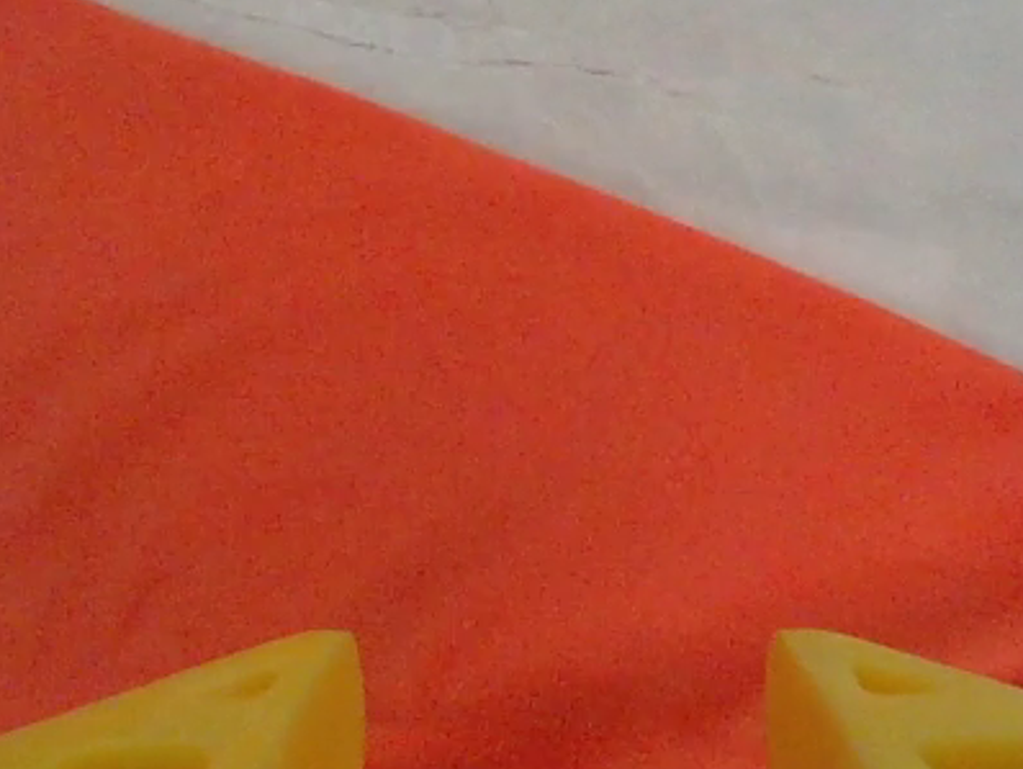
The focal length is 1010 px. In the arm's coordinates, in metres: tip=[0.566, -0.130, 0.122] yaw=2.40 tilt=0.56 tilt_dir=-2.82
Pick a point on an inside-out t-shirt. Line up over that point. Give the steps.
Inside-out t-shirt: pixel (263, 453)
Going straight down, the gripper lands at: (420, 528)
Offset right in the image ~ -0.025 m
Offset up in the image ~ 0.014 m
Image right, in the arm's axes = (cos(yaw), sin(yaw)) = (cos(2.40), sin(2.40)) = (-0.737, 0.675)
Image up, in the arm's axes = (-sin(yaw), cos(yaw)) = (-0.675, -0.737)
Move = offset right * image right + offset up * image up = -0.025 * (-0.737, 0.675) + 0.014 * (-0.675, -0.737) = (0.009, -0.027) m
New position = tip + move = (0.566, -0.130) + (0.009, -0.027) = (0.575, -0.157) m
Length of the move = sqrt(0.009**2 + (-0.027)**2) = 0.028 m
Lined up before moving (within 0.02 m)? 0.028 >= 0.02, so no
